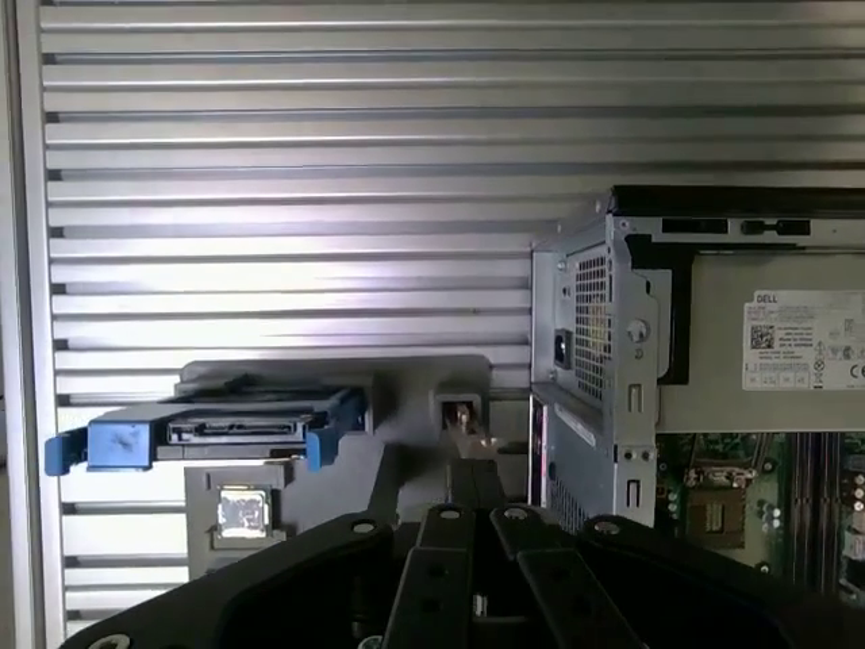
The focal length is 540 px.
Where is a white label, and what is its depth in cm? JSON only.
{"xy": [803, 344], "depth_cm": 22.5}
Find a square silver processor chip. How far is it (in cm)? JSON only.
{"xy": [245, 507], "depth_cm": 36.3}
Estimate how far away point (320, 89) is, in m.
0.366
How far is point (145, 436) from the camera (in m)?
0.221
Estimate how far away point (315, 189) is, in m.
0.370
